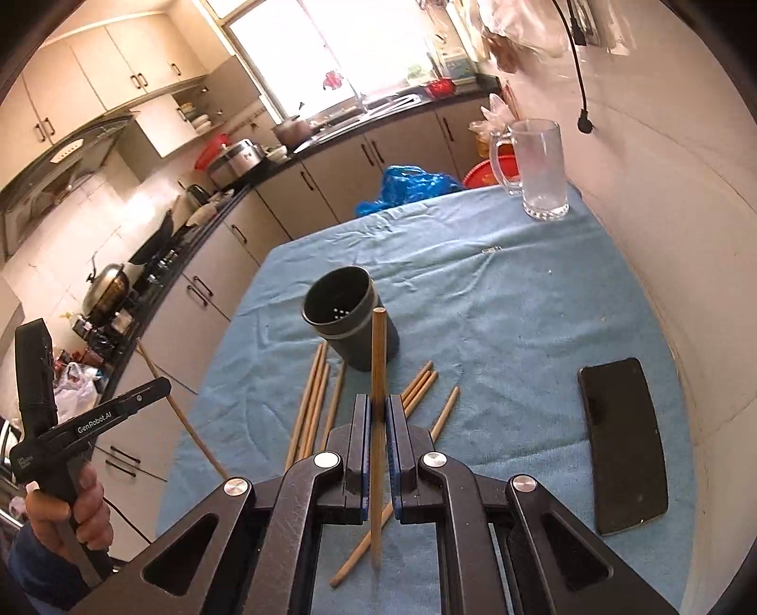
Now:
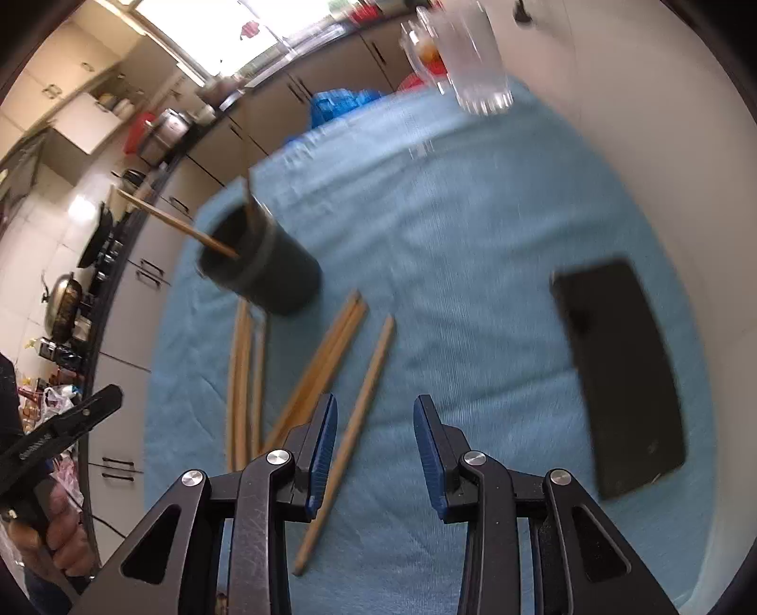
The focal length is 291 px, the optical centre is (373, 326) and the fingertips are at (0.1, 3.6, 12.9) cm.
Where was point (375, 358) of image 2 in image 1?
[440, 417]
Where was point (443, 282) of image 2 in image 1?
[499, 365]
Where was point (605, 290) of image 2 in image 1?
[616, 382]
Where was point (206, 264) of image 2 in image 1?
[313, 312]
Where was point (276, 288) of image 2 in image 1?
[363, 347]
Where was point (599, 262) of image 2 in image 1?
[616, 361]
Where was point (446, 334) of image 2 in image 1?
[497, 405]
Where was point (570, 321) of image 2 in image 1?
[587, 403]
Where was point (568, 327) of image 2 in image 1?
[586, 408]
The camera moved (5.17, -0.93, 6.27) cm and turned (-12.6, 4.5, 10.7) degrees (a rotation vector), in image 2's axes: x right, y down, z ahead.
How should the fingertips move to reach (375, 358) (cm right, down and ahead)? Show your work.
In image 1: (440, 417)
Lens distortion: too large to triangulate
Depth ≈ 22.4 cm
Right of the camera = (x - centre x) · depth / focal length = (375 - 373) · 22.4 / 291 = 0.2 cm
Down from the camera = (y - centre y) · depth / focal length = (358 - 326) · 22.4 / 291 = 2.5 cm
Offset = (right, down, depth) - fingertips = (0.2, 2.5, 22.4) - (0.1, 3.6, 12.9) = (0.1, -1.1, 9.5) cm
Between the fingers? no
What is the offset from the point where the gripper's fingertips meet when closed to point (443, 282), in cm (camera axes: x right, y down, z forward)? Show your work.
In image 1: (499, 365)
Lens distortion: too large to triangulate
Depth ≈ 22.6 cm
Right of the camera ≈ 5.6 cm
Down from the camera ≈ -3.6 cm
Offset = (right, down, depth) - fingertips = (5.6, -3.6, 22.6) - (0.1, 3.6, 12.9) = (5.5, -7.2, 9.7) cm
Between the fingers? no
